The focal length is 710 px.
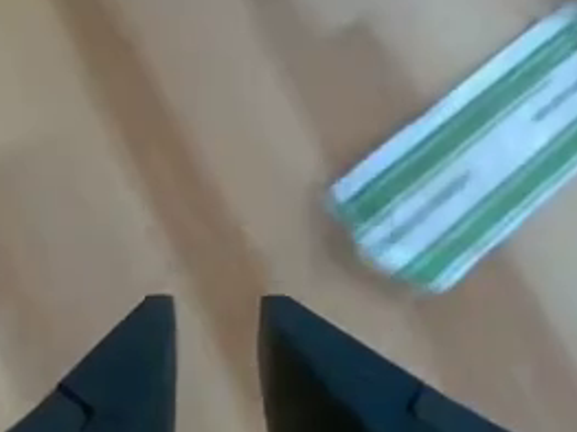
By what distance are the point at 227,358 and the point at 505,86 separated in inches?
3.84

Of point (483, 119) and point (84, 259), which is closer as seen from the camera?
point (84, 259)

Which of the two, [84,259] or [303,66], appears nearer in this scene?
[84,259]

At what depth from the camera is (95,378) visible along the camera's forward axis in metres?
0.07

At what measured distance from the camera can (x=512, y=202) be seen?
18.6 centimetres

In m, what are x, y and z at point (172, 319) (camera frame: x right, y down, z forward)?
(-0.016, 0.014, 0.095)

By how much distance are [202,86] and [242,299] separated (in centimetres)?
5.2

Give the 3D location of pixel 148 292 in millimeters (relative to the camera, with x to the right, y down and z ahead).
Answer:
(-32, 18, 160)

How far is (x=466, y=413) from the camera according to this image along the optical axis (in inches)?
2.86

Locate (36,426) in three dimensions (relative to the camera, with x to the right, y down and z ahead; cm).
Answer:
(-2.3, 2.0, 6.3)

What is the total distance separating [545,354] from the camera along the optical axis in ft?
0.60

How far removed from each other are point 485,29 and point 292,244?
0.250 ft

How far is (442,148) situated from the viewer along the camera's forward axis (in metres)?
0.18

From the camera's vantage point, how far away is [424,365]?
0.17 meters

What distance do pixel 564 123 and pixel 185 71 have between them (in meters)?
0.10

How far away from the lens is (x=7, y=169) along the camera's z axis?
0.15 meters

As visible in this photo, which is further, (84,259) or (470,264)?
(470,264)

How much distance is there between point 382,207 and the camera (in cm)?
17.7

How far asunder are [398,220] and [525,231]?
0.108 ft

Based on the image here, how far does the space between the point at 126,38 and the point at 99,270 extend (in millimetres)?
56

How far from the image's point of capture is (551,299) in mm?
186
